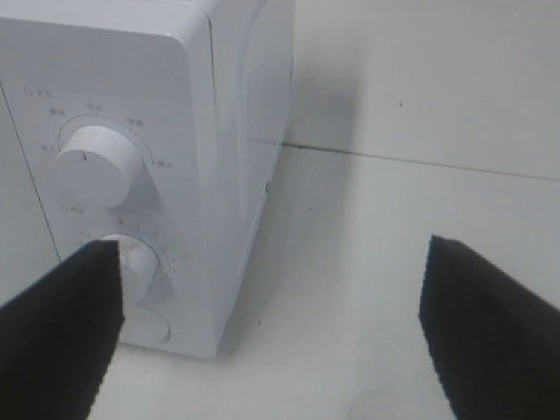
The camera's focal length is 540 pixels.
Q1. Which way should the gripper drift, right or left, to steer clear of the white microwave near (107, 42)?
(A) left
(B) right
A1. B

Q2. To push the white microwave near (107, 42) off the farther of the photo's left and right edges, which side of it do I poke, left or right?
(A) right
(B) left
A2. B

